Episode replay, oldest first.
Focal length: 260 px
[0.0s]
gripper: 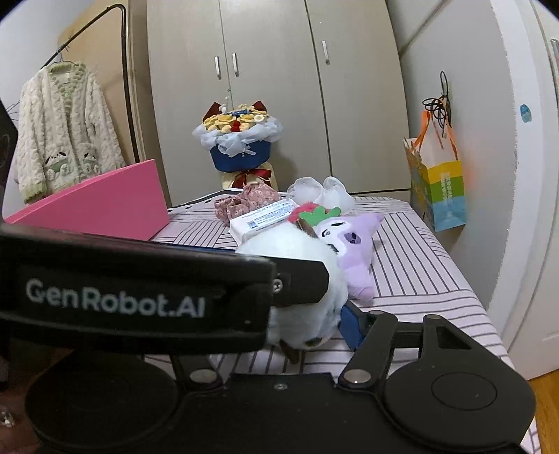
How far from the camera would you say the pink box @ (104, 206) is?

262 millimetres

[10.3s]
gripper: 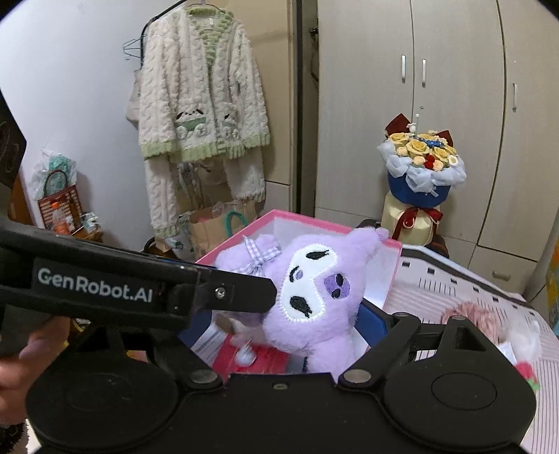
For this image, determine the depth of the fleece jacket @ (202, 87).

806 millimetres

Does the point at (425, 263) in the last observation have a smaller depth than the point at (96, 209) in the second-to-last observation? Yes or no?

no

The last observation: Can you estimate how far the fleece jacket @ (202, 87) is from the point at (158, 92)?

175 millimetres

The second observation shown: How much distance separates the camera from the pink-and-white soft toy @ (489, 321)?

268 millimetres

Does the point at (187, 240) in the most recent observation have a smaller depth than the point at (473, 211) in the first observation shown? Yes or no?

no

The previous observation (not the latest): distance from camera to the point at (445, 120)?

559 millimetres

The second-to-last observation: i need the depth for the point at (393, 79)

822 millimetres

